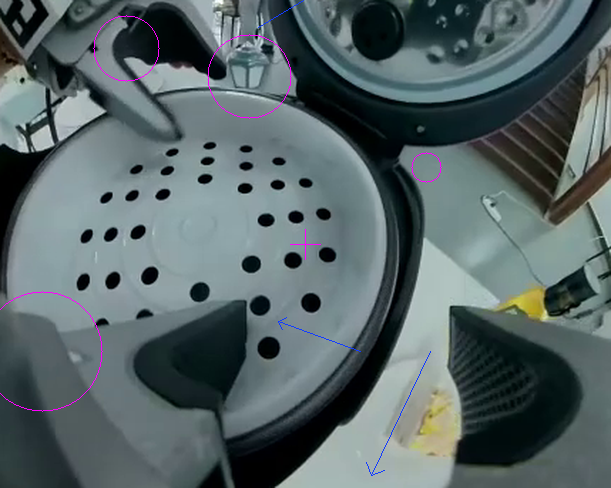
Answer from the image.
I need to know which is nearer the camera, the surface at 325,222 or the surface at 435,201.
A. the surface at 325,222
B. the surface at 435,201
A.
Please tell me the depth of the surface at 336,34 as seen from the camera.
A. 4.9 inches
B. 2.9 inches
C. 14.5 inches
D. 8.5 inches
A.
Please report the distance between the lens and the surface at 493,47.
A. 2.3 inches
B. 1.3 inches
A.
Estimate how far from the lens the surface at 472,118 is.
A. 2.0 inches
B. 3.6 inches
B.
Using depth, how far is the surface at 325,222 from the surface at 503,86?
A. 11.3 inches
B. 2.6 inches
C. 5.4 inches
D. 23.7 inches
C.
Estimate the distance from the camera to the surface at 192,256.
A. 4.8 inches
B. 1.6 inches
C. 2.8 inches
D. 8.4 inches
A.
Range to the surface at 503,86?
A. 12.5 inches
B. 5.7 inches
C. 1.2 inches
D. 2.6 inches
D.
